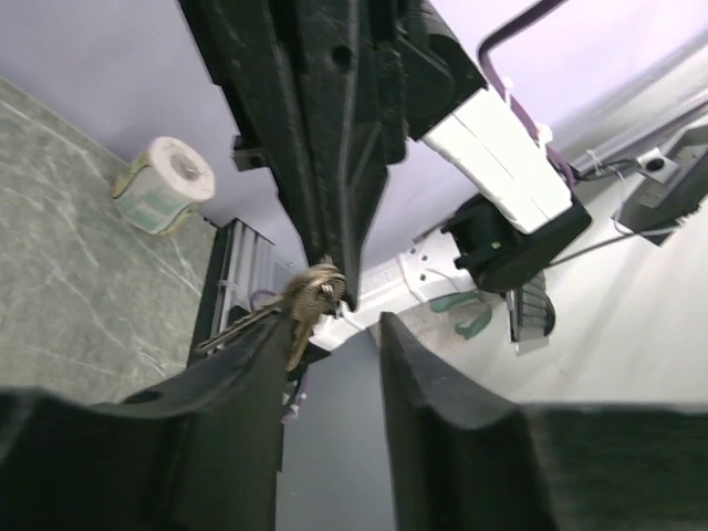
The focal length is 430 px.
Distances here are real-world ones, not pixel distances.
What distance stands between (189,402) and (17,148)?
574 millimetres

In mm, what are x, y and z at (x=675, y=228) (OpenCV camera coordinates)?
(433, -53, 574)

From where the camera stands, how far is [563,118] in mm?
727

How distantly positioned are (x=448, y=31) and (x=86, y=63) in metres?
0.53

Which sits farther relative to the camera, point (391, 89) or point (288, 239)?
point (288, 239)

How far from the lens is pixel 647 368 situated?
1.48 meters

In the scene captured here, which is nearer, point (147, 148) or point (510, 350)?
point (147, 148)

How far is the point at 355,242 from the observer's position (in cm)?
15.4

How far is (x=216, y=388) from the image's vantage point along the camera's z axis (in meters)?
0.08

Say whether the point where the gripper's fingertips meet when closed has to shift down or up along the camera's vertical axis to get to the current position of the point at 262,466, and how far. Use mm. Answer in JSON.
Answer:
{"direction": "down", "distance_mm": 28}

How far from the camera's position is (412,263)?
1.552 feet

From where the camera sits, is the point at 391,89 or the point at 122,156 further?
the point at 122,156

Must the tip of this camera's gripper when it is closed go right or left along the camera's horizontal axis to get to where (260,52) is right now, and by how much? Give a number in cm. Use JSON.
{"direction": "left", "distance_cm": 2.2}

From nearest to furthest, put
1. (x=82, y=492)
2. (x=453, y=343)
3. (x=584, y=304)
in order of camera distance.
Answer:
(x=82, y=492) → (x=453, y=343) → (x=584, y=304)

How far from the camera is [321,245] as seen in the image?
0.14m

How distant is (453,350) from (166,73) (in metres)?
0.79

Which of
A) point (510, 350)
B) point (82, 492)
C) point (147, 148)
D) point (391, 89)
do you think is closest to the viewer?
point (82, 492)

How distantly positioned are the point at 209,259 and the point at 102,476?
663 millimetres

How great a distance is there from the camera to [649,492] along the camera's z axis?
30mm

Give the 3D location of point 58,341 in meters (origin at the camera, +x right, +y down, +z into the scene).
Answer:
(-0.290, 0.072, 0.422)

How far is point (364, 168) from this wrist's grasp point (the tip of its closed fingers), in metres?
0.06

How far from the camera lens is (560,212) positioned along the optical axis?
15.01 inches

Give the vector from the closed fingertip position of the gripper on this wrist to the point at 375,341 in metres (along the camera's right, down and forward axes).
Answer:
(0.057, 0.146, 0.823)

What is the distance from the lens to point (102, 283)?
19.39 inches

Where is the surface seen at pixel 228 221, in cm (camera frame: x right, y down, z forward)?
(-21.8, -8.2, 76.2)

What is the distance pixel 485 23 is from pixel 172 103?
1.481 feet

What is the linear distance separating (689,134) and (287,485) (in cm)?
82.4
